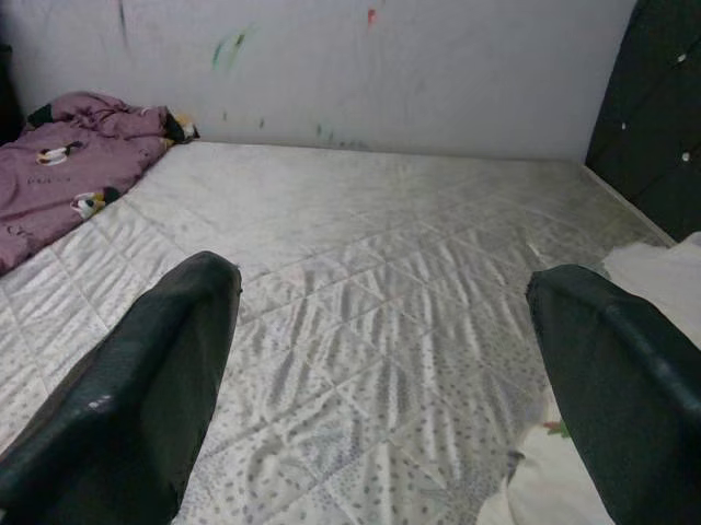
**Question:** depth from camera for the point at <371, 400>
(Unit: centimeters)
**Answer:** 56.8

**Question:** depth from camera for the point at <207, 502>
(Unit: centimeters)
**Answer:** 45.1

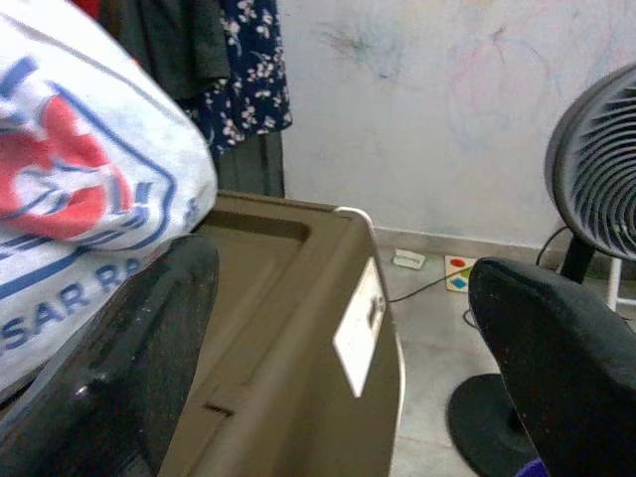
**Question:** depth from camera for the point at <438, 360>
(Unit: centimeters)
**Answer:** 106.1

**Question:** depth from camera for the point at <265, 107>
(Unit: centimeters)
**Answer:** 104.3

